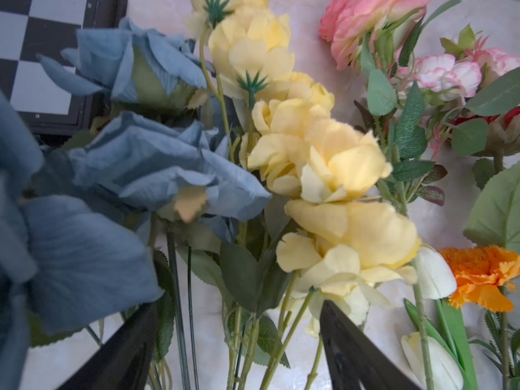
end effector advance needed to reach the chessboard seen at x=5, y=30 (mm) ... 126
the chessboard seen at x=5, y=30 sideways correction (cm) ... 16.8 left
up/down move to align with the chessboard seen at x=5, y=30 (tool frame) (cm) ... 11.3 up
